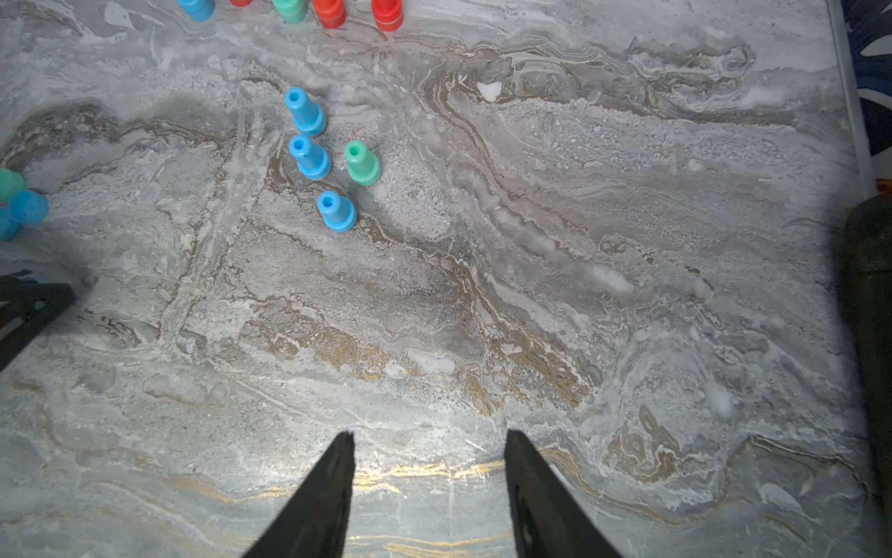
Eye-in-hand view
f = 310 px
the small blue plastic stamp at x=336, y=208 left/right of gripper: left
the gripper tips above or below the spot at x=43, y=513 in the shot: above
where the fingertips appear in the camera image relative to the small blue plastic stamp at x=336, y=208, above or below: below
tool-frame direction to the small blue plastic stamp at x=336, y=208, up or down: up
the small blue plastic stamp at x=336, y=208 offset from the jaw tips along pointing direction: 15.9 centimetres
